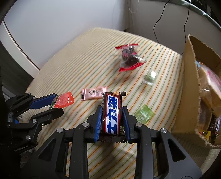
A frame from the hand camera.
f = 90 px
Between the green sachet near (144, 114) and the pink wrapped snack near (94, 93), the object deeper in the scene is the pink wrapped snack.
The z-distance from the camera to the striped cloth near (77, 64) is 19.7 cm.
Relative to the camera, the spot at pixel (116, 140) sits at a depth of 9.0 cm.
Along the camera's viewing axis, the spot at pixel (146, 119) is 11.3 cm out.
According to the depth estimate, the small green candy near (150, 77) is 14.1 cm from the camera.
